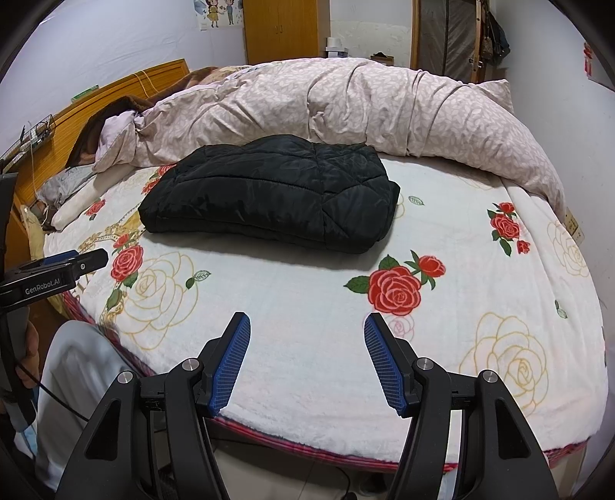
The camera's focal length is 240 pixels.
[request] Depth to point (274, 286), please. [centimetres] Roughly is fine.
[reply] About 36 cm.
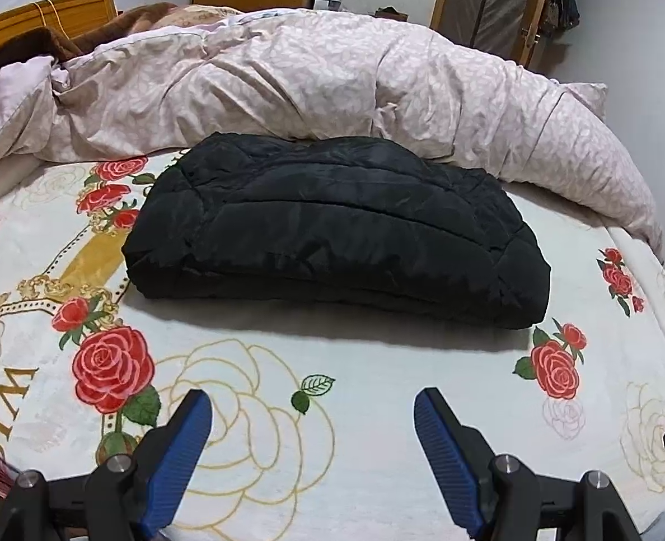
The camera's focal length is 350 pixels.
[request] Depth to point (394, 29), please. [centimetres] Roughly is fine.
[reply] About 69 cm.
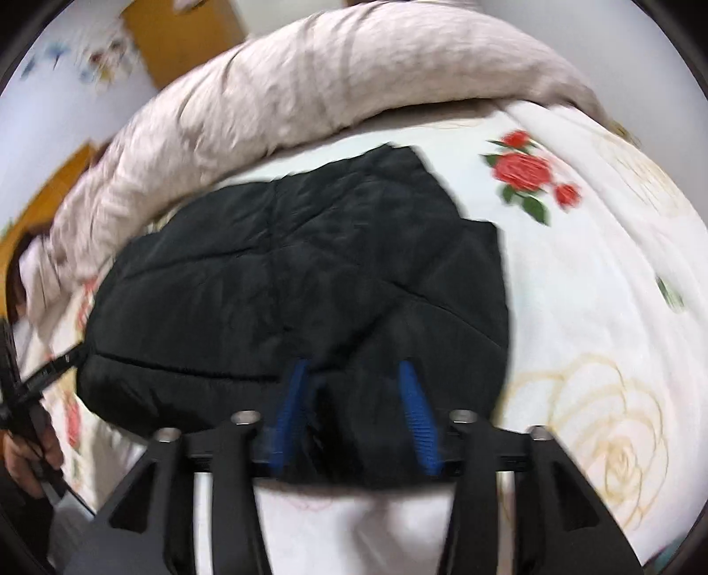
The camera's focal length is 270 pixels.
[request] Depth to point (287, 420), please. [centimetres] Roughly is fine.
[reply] About 7 cm.
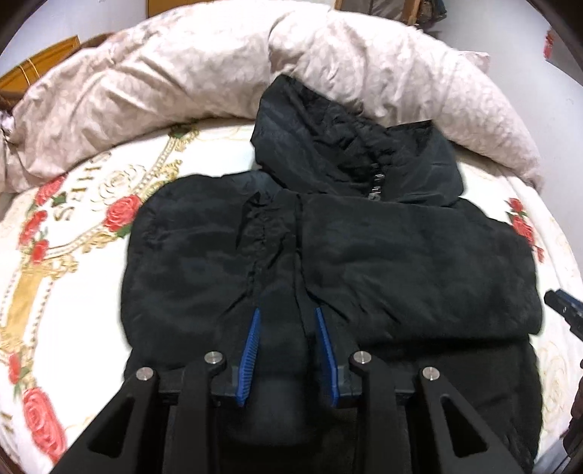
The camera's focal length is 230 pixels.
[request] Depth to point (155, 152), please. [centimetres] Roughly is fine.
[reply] About 33 cm.
